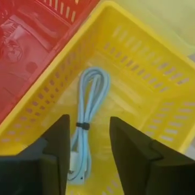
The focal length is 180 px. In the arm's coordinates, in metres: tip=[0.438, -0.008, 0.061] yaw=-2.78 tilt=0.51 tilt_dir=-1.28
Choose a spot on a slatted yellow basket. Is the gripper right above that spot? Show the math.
Slatted yellow basket: at (157, 81)
Where the gripper would land: (85, 126)
Error right in the picture ~ 0.072 m
Error up in the picture ~ 0.043 m
Picture right, in the arm's axes = (cos(yaw), sin(yaw)) = (cos(-2.78), sin(-2.78)) = (-0.935, -0.354)
Picture up, in the arm's axes = (-sin(yaw), cos(yaw)) = (0.354, -0.935)
Move = error right * picture right + error up * picture up = 0.072 * (-0.935, -0.354) + 0.043 * (0.354, -0.935) = (-0.052, -0.066) m
Target = tip + move = (0.438, -0.008) + (-0.052, -0.066) = (0.386, -0.074) m
Distance to move = sqrt((-0.052)**2 + (-0.066)**2) = 0.084 m
Lined up (within 0.02 m)? 0.084 >= 0.02, so no
